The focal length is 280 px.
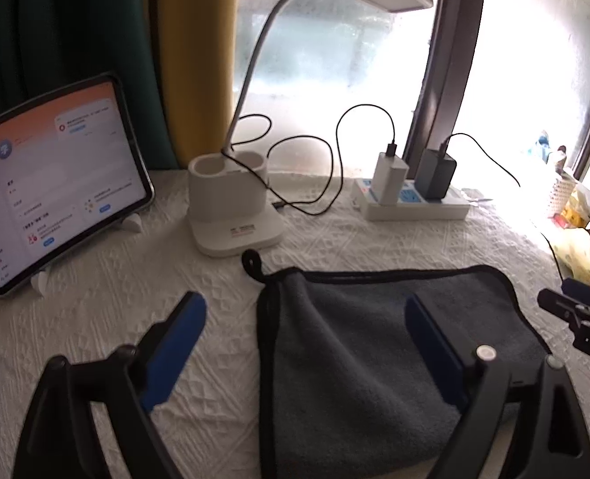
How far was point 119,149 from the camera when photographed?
261 millimetres

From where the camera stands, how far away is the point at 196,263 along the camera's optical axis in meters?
0.262

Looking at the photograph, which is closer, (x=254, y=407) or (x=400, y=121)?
(x=254, y=407)

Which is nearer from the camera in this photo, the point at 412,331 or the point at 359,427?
the point at 412,331

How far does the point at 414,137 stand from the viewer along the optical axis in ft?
1.659

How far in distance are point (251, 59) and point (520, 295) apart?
0.417 m

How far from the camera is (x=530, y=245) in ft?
1.114

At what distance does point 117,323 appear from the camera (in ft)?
0.643

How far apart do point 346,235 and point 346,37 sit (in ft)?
1.159

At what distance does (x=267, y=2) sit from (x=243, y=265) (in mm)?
414

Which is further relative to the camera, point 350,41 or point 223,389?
point 350,41

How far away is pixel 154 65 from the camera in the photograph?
24.8 cm

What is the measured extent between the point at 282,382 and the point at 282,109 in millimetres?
444

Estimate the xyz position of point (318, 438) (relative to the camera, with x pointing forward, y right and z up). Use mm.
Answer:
(142, 14, -129)

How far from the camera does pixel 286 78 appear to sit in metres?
0.422

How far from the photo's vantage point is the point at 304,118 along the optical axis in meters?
0.479

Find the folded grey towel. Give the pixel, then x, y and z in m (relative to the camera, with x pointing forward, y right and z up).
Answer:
[376,363], at (0.193, 0.063, -0.098)

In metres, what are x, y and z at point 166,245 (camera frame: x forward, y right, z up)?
(0.274, -0.140, -0.008)
